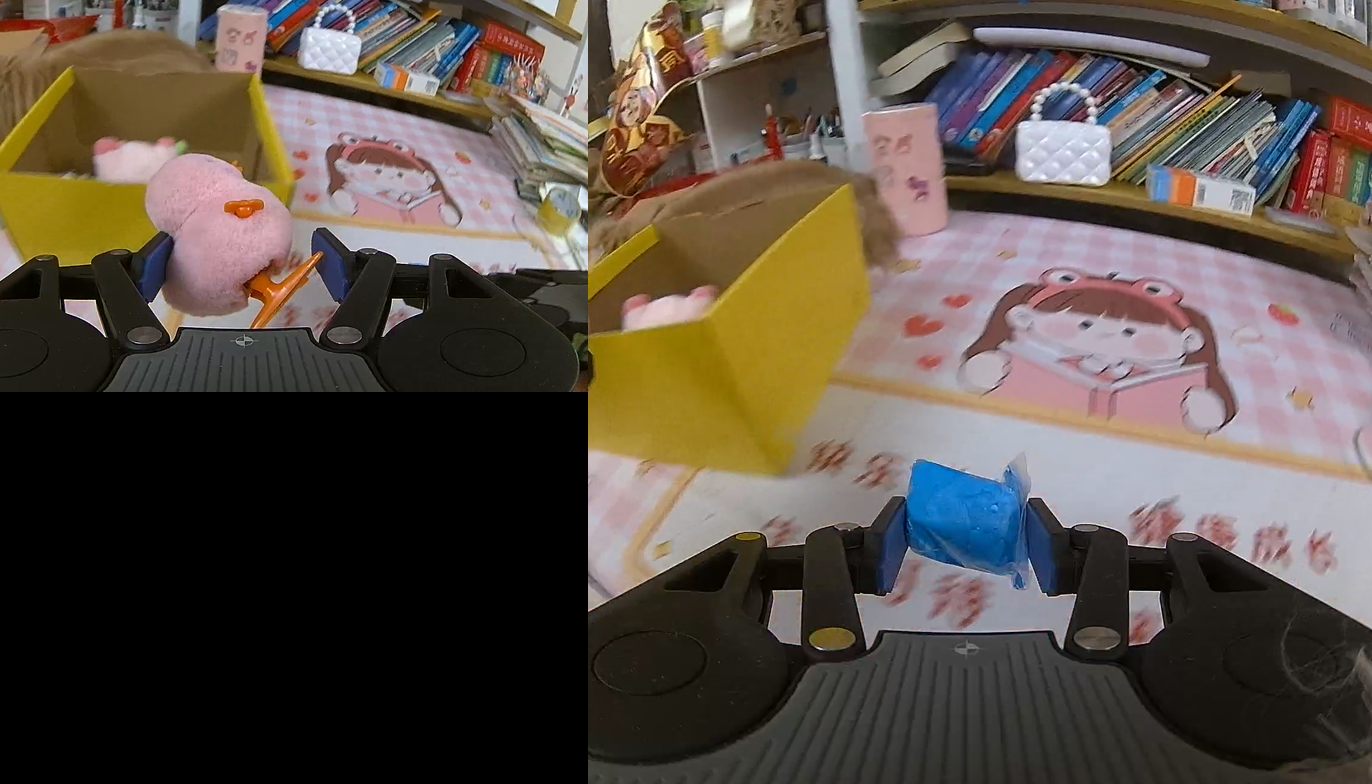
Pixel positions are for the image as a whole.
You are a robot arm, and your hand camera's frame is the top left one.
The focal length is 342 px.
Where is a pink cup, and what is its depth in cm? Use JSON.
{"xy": [239, 39], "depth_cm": 53.6}
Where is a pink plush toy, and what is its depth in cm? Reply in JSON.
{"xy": [219, 231], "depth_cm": 11.6}
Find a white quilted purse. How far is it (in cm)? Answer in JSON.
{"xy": [328, 51], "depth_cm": 65.1}
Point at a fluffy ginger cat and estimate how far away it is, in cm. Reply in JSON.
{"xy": [16, 76], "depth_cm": 38.9}
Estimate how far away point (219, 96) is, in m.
0.413
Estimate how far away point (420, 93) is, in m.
0.671
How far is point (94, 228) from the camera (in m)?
0.239
